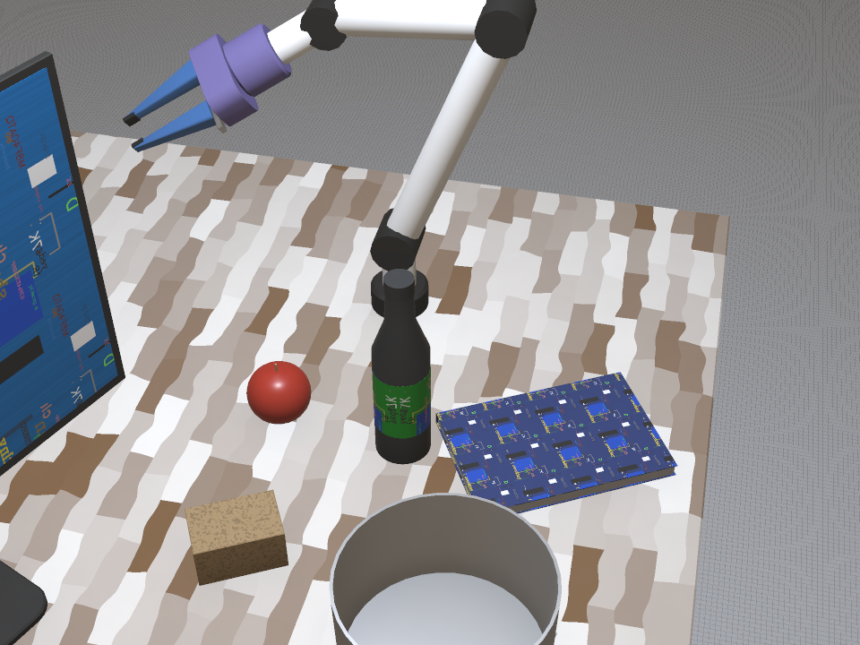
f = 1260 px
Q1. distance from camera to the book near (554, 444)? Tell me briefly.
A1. Roughly 1.3 m from the viewpoint.

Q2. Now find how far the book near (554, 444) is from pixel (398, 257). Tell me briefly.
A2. About 0.3 m, straight-line.

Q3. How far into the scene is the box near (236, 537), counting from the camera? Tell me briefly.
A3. Depth: 1.2 m.

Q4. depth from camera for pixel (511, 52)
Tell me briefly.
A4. 1.3 m or so.

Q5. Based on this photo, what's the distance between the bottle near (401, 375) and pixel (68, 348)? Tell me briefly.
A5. Roughly 0.3 m in a straight line.

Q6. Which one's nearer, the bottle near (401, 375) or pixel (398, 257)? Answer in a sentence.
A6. That's the bottle near (401, 375).

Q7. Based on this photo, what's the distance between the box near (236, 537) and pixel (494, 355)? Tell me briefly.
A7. Roughly 0.4 m in a straight line.

